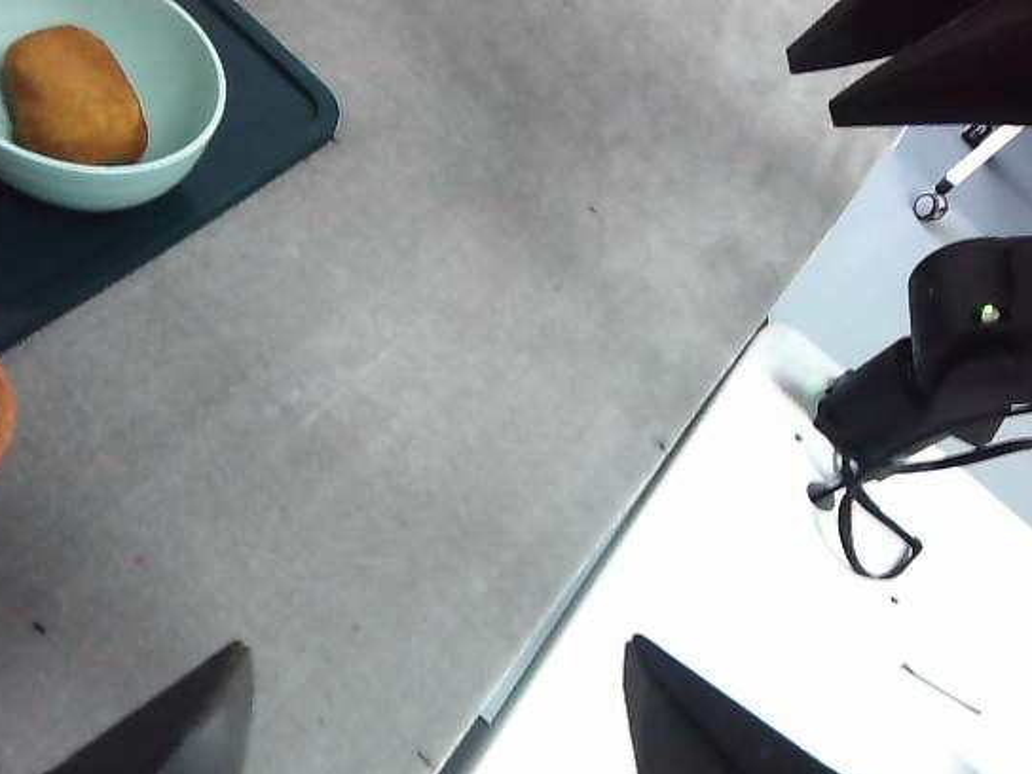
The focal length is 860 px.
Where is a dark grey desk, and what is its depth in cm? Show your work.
Location: (353, 420)
Opposite edges: (115, 287), (552, 602)
Apparent size = sqrt((552 - 115)^2 + (602 - 287)^2) = 539 px
True size: about 25.2 cm
Distance from the camera = focal length * true size / apparent size = 860 * 25.2 / 539 = 40.2 cm
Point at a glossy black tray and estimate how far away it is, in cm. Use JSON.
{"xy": [258, 114], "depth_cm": 47.0}
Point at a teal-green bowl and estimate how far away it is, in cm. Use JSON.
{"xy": [183, 143], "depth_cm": 40.5}
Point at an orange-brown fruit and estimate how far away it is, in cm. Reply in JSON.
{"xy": [76, 92], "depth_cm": 37.3}
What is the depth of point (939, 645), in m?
0.496
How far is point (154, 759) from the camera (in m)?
0.089
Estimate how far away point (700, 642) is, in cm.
43.7
